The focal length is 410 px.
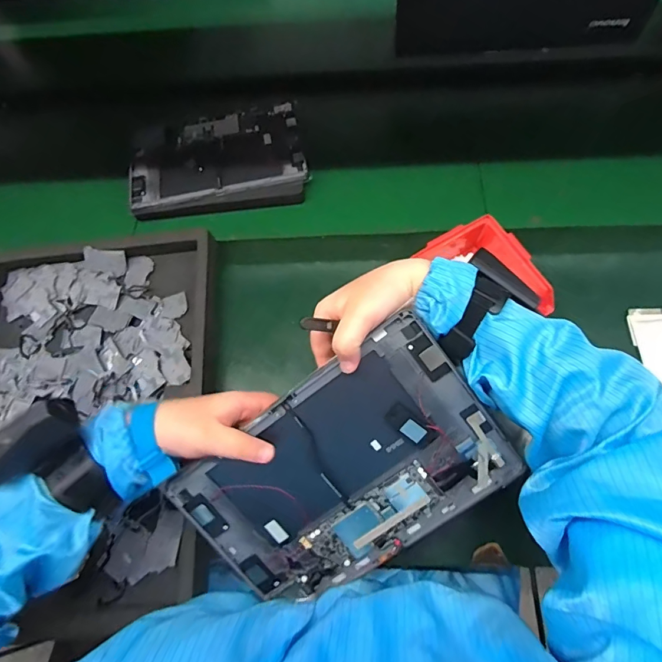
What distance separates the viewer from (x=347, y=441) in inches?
13.54

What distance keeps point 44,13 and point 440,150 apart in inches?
33.35

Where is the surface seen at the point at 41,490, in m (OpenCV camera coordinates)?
(-0.210, 0.116, 0.318)

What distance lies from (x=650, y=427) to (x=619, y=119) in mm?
671

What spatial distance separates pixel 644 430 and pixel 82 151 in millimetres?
927

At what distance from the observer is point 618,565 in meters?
0.209

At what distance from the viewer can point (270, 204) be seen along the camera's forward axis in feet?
1.916

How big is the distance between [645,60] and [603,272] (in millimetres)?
375

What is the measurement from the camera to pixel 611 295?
48.8 centimetres

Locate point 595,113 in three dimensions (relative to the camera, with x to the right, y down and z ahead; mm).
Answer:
(457, -377, 678)

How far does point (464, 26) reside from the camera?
60.3 cm

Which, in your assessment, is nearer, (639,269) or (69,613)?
(69,613)

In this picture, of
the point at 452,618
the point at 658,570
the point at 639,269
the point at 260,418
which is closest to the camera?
the point at 658,570

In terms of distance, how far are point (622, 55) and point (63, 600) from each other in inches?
38.47

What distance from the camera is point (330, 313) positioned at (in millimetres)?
330

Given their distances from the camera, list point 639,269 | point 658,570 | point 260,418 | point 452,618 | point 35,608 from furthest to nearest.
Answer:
point 639,269
point 35,608
point 260,418
point 452,618
point 658,570

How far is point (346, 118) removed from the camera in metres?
0.732

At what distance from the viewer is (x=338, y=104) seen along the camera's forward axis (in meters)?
0.704

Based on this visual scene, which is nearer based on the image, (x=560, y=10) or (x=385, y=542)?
(x=385, y=542)

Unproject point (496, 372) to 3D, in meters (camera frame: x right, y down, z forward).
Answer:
(0.119, 0.029, 0.290)

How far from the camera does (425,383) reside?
32.5 centimetres

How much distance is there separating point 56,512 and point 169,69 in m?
0.778
